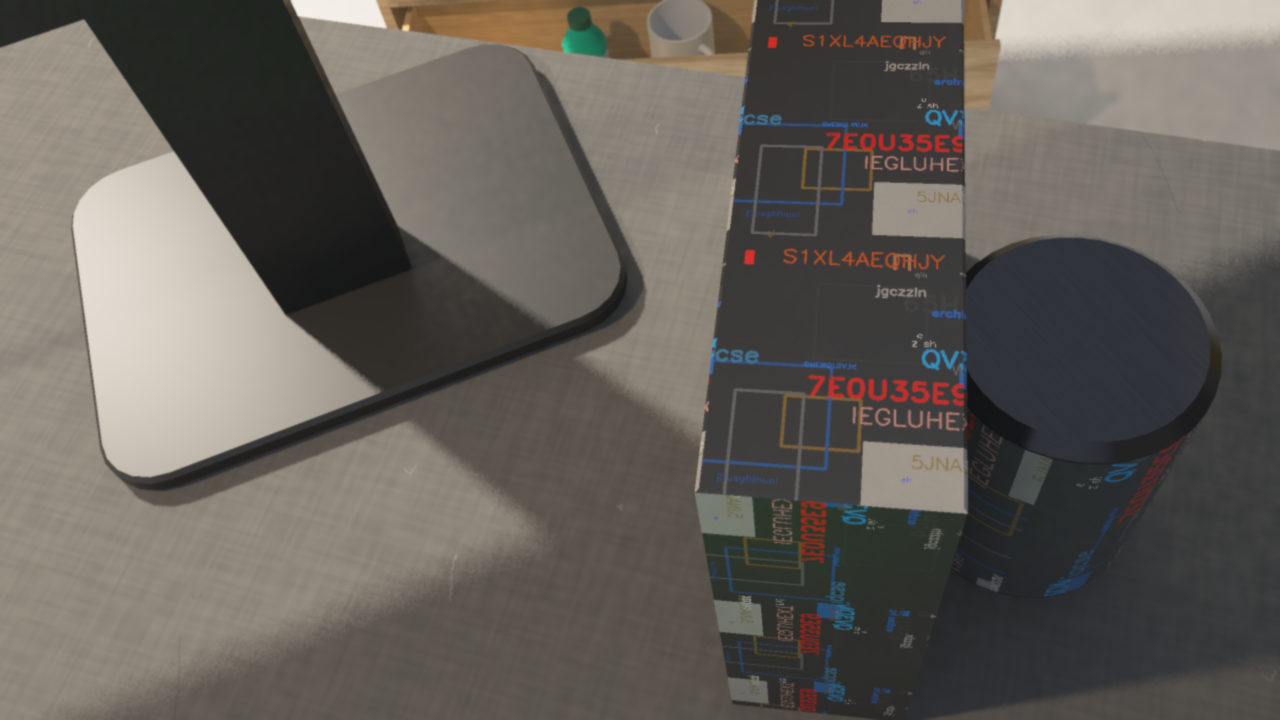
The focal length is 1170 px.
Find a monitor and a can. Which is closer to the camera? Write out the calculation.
Monitor: pixel (314, 233), depth ≈ 44.7 cm
Can: pixel (1074, 405), depth ≈ 30.7 cm
Depths: 30.7 < 44.7
Closer: can
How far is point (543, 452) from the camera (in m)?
0.44
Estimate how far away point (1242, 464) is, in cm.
40.9
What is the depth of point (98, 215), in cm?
51.9
